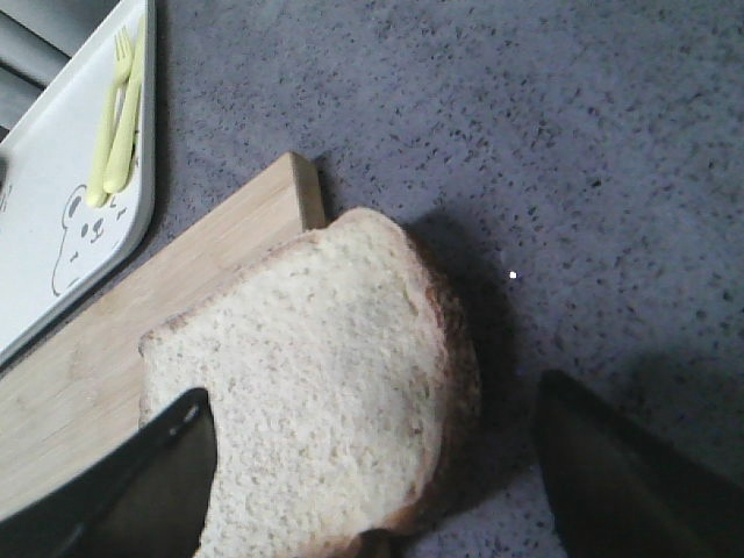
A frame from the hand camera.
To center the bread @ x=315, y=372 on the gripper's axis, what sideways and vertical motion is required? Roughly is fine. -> Left: 2 cm, then down: 2 cm
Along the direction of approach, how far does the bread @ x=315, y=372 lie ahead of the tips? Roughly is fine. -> 5 cm
